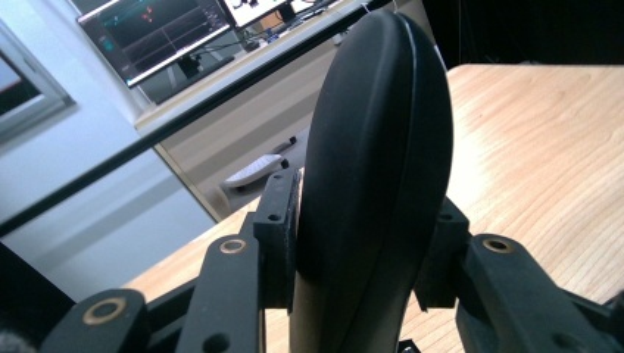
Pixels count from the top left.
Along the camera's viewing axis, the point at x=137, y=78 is 167 cm out.
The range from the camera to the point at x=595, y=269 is 23 cm.
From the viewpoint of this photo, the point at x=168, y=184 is 141 cm away.
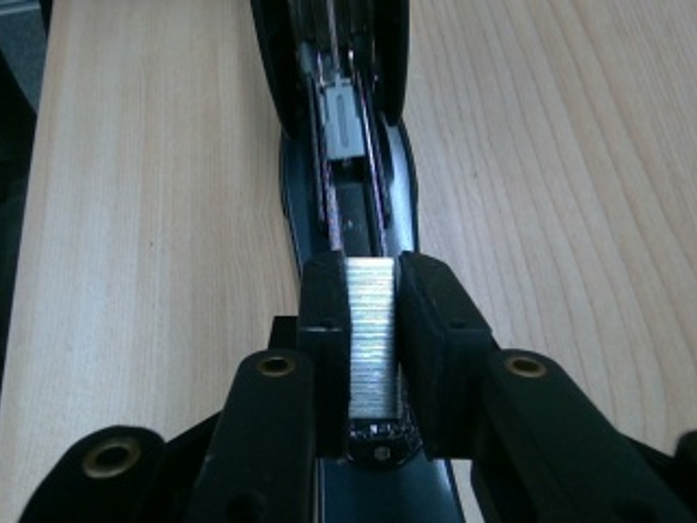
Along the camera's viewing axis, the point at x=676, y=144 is 20 cm out.
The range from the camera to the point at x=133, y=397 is 17 cm.
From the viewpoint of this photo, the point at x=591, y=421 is 6 cm away.
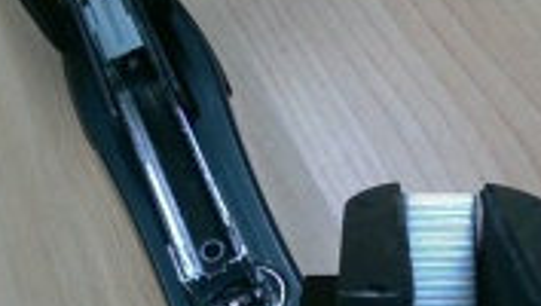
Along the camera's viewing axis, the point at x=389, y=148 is 24 cm out.
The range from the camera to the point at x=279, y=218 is 23 cm.
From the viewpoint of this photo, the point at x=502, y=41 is 25 cm away.
